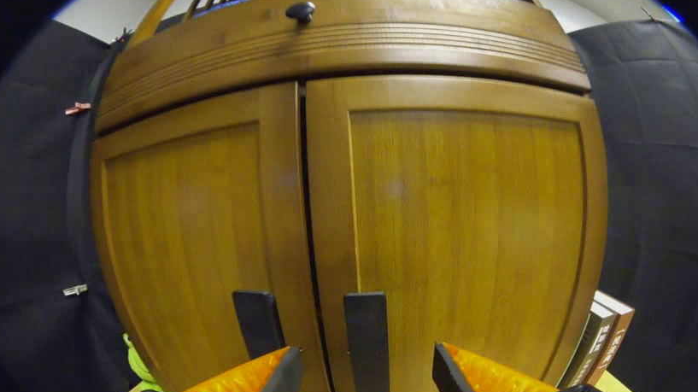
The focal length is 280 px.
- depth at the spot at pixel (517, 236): 19.6 centimetres
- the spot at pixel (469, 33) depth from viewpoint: 19.9 centimetres
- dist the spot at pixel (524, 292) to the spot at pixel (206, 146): 32.5 centimetres
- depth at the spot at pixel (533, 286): 19.6 centimetres
